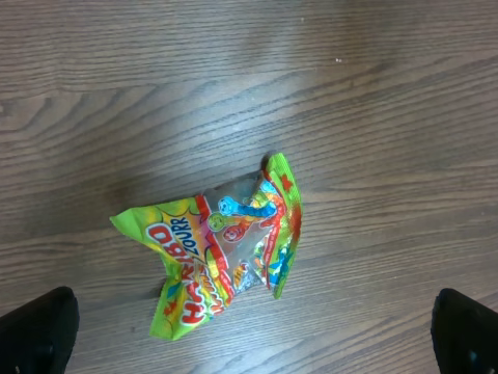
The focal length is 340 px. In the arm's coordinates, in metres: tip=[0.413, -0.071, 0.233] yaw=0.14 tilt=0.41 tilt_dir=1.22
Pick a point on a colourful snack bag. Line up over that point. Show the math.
Colourful snack bag: at (222, 234)
Going straight down, the gripper lands at: (202, 203)
Offset right in the picture ≈ 0.016 m
Offset up in the picture ≈ -0.024 m
Picture right, in the arm's axes = (cos(yaw), sin(yaw)) = (cos(0.14), sin(0.14)) = (0.990, 0.140)
Picture up, in the arm's axes = (-sin(yaw), cos(yaw)) = (-0.140, 0.990)
Move = offset right × picture right + offset up × picture up = 0.016 × (0.990, 0.140) + (-0.024) × (-0.140, 0.990) = (0.019, -0.022) m
Target = tip + move = (0.413, -0.071) + (0.019, -0.022) = (0.432, -0.093) m
Distance to move = √(0.019² + (-0.022)²) = 0.029 m
Already lined up (within 0.02 m)? 0.029 ≥ 0.02, so no
